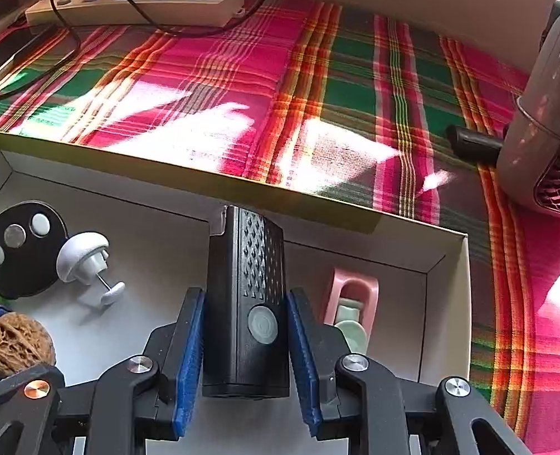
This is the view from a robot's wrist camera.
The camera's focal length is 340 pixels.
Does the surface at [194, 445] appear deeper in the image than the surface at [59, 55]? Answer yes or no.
no

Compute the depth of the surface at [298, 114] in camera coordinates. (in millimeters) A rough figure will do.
203

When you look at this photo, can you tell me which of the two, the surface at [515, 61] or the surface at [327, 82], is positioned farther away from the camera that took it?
surface at [515, 61]

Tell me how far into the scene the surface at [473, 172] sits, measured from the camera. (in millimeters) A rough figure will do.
196

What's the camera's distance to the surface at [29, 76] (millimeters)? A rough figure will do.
217

